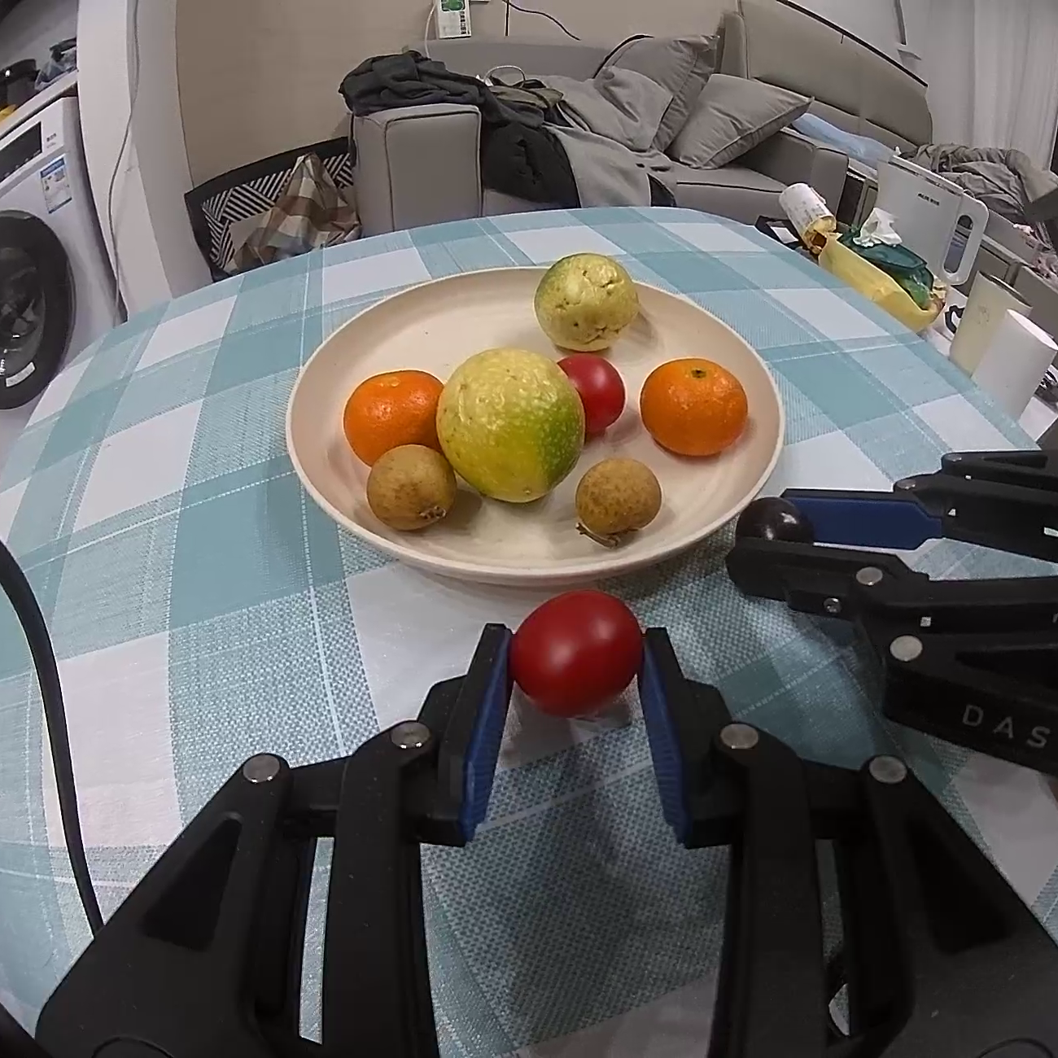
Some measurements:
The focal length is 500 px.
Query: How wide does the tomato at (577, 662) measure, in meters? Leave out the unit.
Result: 0.03
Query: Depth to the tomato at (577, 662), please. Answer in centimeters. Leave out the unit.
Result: 11
